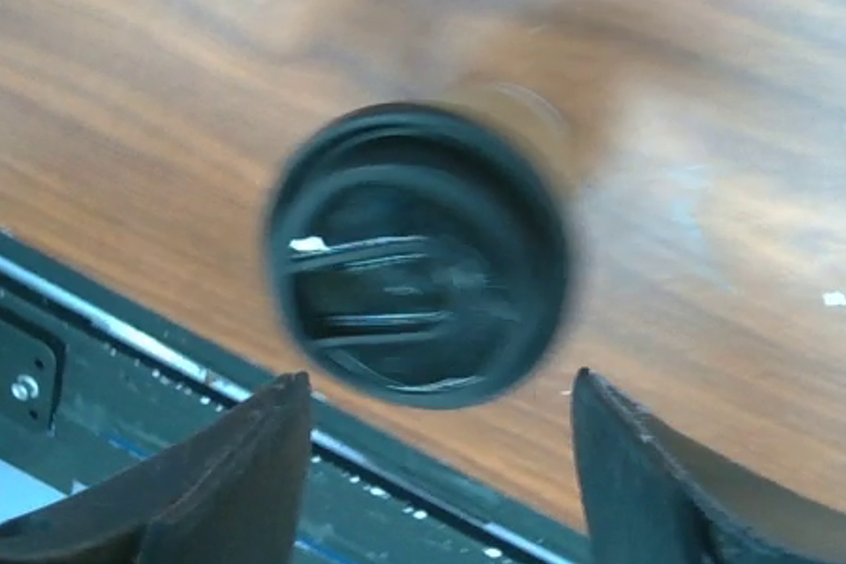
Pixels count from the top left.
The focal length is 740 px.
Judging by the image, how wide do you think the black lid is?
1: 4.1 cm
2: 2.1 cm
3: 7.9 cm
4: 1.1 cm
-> 3
